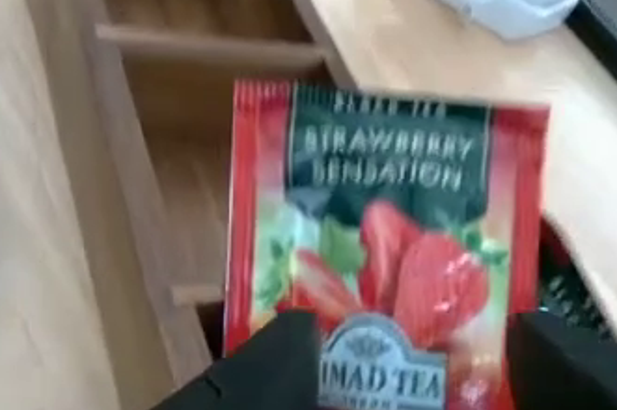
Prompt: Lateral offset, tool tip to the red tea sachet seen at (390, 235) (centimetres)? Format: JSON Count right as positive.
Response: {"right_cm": -0.4}

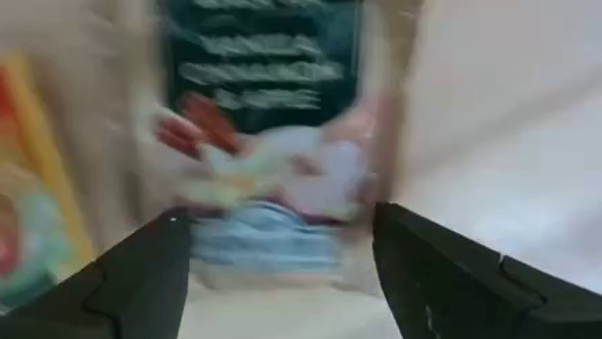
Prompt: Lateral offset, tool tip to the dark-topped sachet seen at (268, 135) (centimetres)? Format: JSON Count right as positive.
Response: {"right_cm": -0.3}

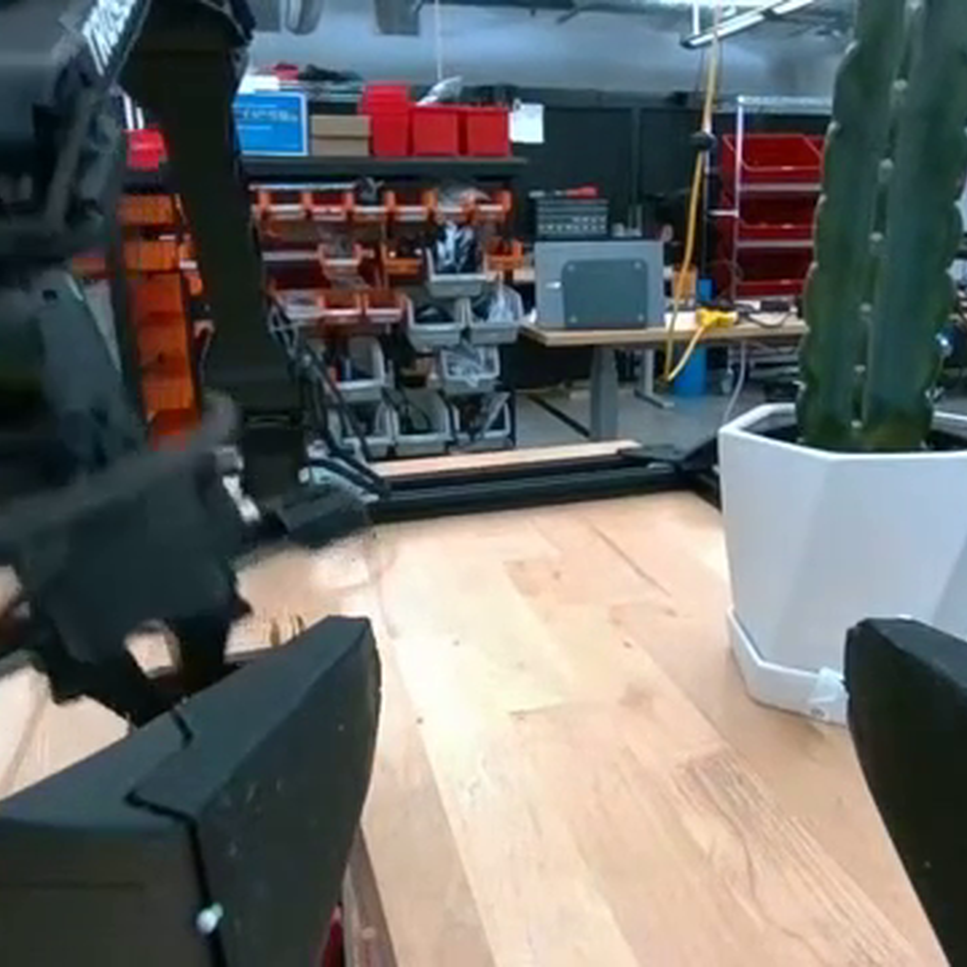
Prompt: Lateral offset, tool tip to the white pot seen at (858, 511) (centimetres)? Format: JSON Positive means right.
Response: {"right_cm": 13.8}

